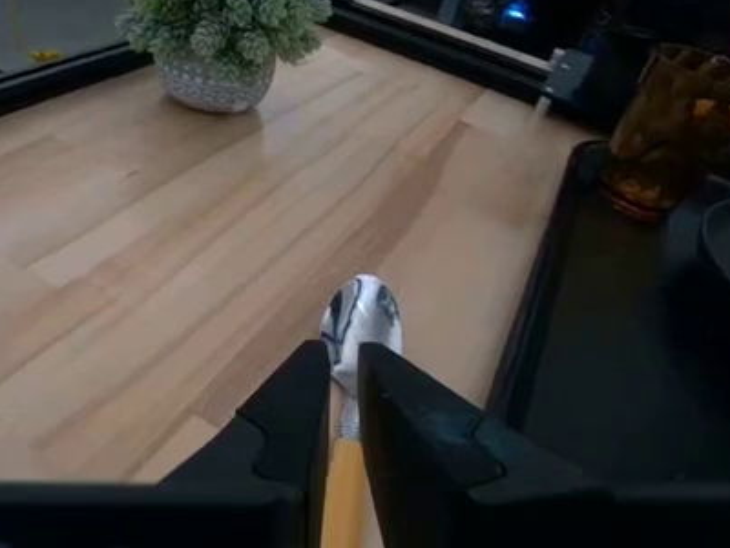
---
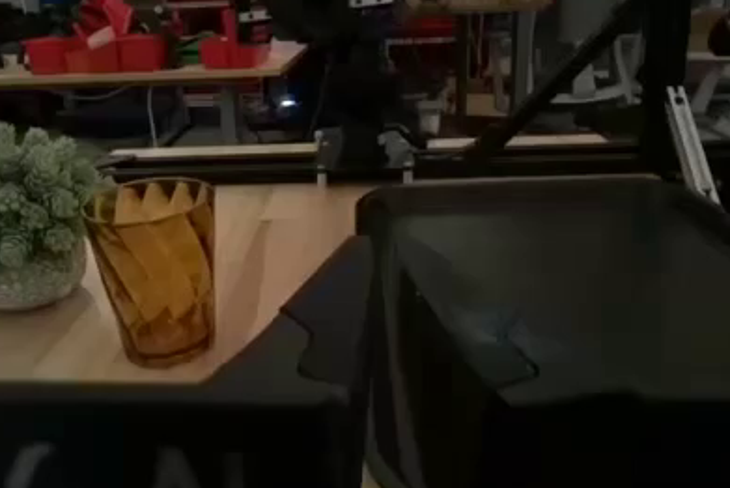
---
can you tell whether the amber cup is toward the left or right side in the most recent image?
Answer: left
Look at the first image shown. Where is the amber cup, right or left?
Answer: right
